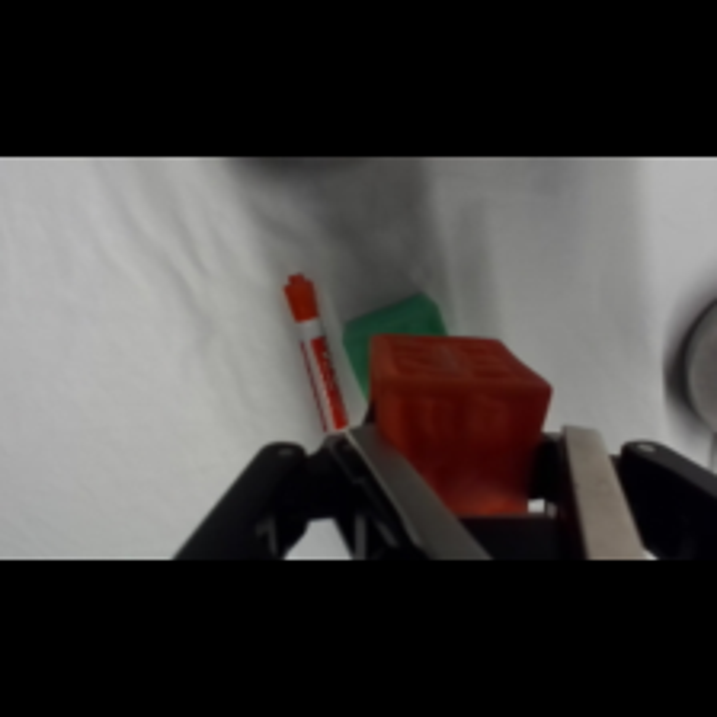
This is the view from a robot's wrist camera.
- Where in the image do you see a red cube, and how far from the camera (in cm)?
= (x=456, y=420), 11.3 centimeters
